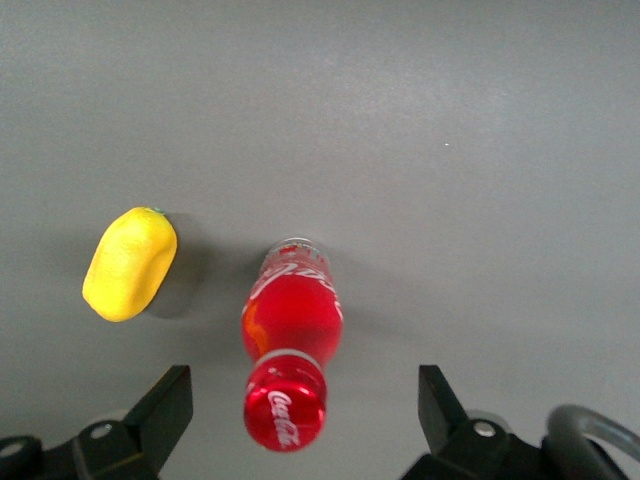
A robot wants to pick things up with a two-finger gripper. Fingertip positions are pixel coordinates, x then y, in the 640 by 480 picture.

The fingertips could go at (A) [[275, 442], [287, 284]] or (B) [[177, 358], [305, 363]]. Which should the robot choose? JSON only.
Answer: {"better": "A", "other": "finger_hits_object"}

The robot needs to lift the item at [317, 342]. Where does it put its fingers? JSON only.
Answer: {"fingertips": [[222, 359], [349, 361]]}

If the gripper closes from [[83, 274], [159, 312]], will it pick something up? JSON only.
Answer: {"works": true}

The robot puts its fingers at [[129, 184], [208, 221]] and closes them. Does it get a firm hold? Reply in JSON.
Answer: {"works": false, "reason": "slips"}

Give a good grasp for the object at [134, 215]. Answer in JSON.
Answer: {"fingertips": [[94, 241], [179, 276]]}

